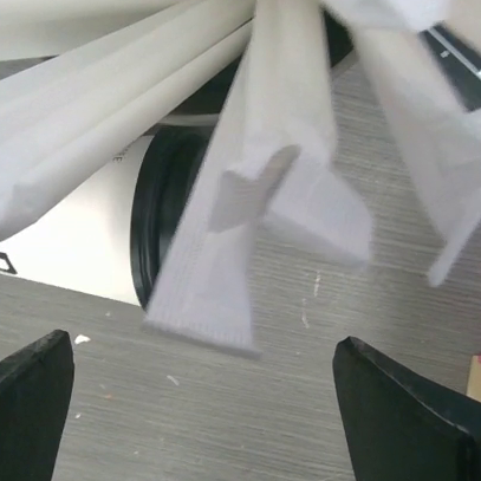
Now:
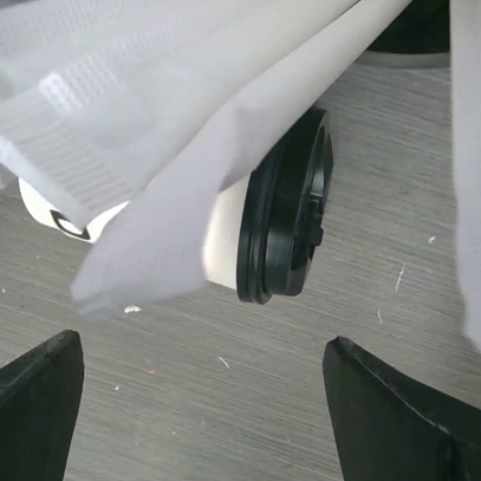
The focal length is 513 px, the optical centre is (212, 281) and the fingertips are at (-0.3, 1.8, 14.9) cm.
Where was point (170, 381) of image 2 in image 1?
[126, 403]
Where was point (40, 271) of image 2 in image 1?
out of view
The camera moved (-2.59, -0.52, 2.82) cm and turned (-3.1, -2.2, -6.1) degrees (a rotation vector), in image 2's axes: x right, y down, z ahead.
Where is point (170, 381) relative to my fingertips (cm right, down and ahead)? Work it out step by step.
In image 1: (126, 403)
Lens distortion: small
Without the rotation = (126, 403) rotated by (3.1, 2.2, 6.1) degrees = (136, 365)
Disparity in x = 136 - 170 = -34 px
Pixels from centre = 136 - 212 = -76 px
Depth = (focal length · move right - pixels from centre · move ahead) / disparity = (513 · (-2.59) - (-76) · 2.82) / (-34) = (-1328.67 - (-214.32)) / (-34) = -1114.35 / (-34) = 32.8 cm
Right of the camera = (x - centre x) · depth / focal length = (170 - 212) · 32.8 / 513 = -2.7 cm
Down from the camera = (y - centre y) · depth / focal length = (381 - 281) · 32.8 / 513 = 6.4 cm
From the fingertips = (right, down, depth) - fingertips = (-2.7, 6.4, 32.8) - (-0.3, 1.8, 14.9) = (-2.4, 4.6, 17.9) cm
If I closed now, would that point be between the fingertips? no
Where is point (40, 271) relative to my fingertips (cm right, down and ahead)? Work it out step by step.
In image 1: out of view, so can't triangulate
Estimated depth ≈ 30.7 cm
Right of the camera = (x - centre x) · depth / focal length = (40 - 212) · 30.7 / 513 = -10.3 cm
Down from the camera = (y - centre y) · depth / focal length = (271 - 281) · 30.7 / 513 = -0.6 cm
From the fingertips = (right, down, depth) - fingertips = (-10.3, -0.6, 30.7) - (-0.3, 1.8, 14.9) = (-10.0, -2.4, 15.8) cm
If I closed now, would that point be between the fingertips? no
